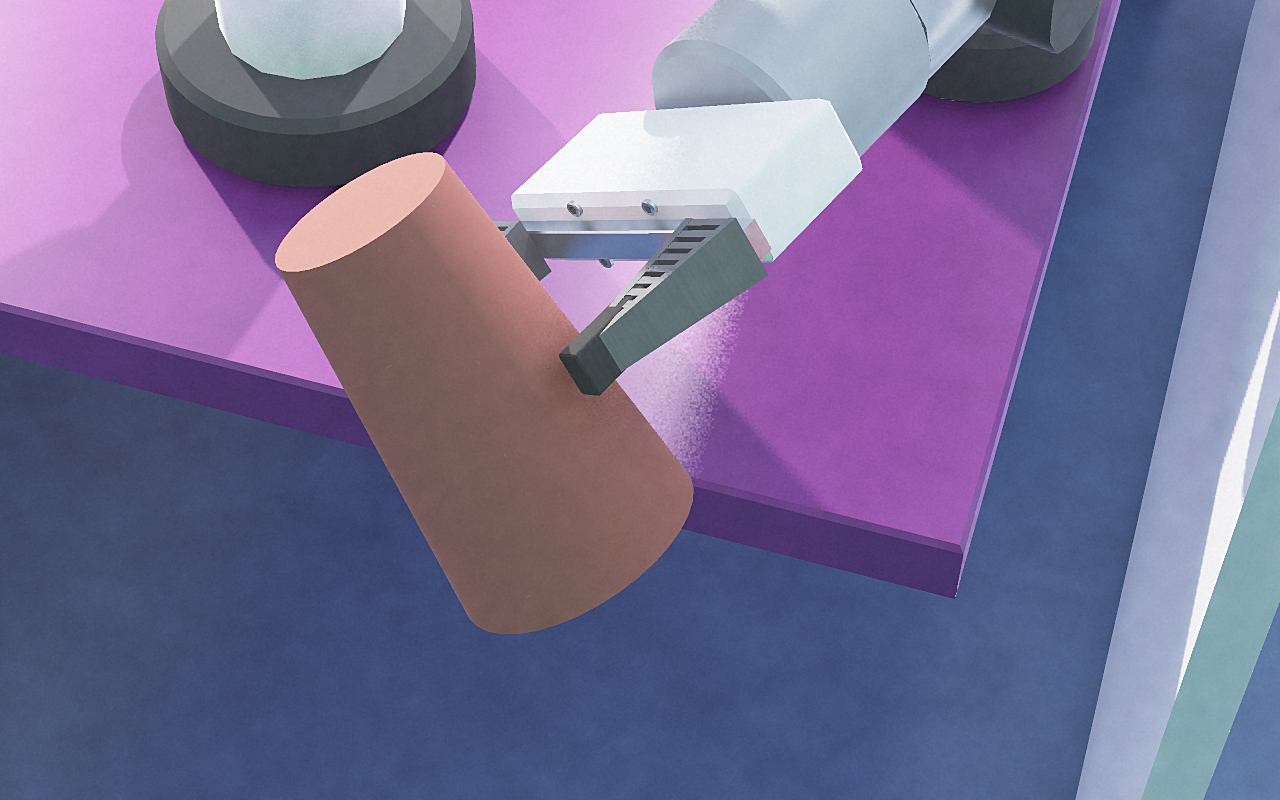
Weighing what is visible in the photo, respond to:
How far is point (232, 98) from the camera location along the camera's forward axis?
84.4 centimetres

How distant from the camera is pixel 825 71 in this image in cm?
65.1

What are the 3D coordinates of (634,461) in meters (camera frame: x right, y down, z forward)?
(-0.001, 0.016, 0.613)

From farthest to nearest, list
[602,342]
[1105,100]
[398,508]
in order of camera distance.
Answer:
[1105,100], [398,508], [602,342]

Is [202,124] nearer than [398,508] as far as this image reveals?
Yes

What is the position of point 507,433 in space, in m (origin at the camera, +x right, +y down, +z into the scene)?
(-0.034, 0.009, 0.592)

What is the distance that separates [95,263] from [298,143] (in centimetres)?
8.5

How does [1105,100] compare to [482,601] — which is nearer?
[482,601]

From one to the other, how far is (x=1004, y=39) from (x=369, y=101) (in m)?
0.237

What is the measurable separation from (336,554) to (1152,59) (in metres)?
0.822

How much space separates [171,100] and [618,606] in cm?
79.5

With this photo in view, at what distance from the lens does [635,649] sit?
1.582m

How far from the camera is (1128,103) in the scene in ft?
6.300

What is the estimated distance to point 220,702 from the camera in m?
1.554

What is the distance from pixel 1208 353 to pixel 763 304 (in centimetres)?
42.0

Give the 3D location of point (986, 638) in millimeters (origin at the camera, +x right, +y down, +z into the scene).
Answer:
(237, 163, 1588)

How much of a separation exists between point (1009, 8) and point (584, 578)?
0.230 metres

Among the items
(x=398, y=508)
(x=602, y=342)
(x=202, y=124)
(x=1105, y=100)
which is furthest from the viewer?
(x=1105, y=100)

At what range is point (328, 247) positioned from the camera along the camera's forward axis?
583mm

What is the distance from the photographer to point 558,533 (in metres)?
0.603

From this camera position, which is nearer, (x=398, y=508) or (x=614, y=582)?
(x=614, y=582)

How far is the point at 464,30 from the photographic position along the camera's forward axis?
870 mm

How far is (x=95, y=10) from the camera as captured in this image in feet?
3.039
